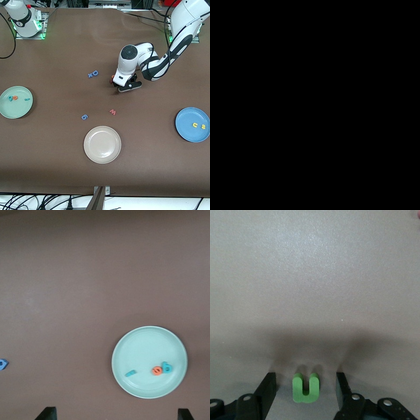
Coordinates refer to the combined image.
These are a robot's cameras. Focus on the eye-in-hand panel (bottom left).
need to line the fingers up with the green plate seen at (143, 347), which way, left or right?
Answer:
Right, that's it.
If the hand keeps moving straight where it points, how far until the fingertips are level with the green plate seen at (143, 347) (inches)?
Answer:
Estimated 16 in.
